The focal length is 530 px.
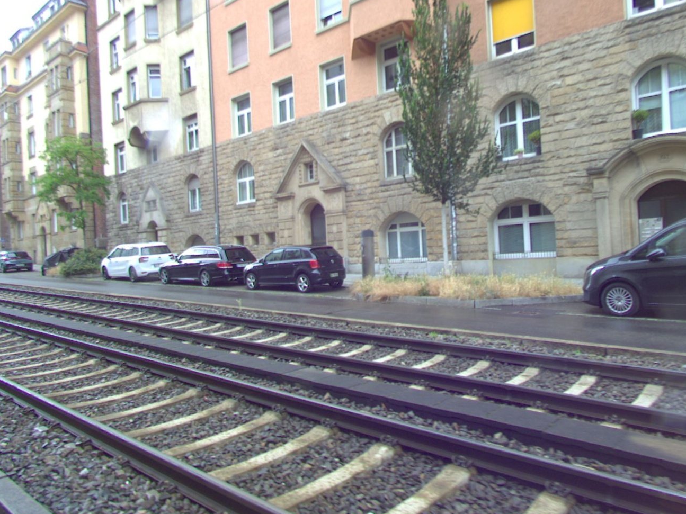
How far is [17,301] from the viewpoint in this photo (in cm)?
1789

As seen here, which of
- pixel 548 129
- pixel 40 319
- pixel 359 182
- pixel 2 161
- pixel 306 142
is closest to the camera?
pixel 40 319

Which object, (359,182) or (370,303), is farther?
(359,182)

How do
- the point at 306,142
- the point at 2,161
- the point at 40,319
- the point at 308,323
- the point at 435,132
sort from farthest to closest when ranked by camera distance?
1. the point at 2,161
2. the point at 306,142
3. the point at 435,132
4. the point at 40,319
5. the point at 308,323

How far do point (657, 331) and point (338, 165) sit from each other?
14.7m

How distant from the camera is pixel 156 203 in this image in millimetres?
31269

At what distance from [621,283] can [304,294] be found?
9120 millimetres

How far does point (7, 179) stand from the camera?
4715 cm

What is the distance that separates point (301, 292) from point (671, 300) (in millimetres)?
10093

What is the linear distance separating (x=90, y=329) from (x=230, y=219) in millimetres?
16730

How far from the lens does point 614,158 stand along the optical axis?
13.9 meters

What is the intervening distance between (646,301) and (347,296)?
26.7 ft

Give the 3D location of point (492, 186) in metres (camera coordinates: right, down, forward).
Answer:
(4.81, -2.20, 16.70)

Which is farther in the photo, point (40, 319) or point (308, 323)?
point (40, 319)

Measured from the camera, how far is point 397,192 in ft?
63.3

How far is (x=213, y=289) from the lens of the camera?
19642 millimetres

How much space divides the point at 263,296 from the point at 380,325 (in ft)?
27.2

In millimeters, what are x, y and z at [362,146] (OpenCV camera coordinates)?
(771, -4173, 20361)

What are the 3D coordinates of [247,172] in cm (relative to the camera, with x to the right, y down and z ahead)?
(-469, -404, 2612)

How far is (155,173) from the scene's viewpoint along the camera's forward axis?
103ft

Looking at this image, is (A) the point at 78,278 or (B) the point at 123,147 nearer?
(A) the point at 78,278

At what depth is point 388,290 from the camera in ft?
45.3

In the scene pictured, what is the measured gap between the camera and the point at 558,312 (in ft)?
35.8
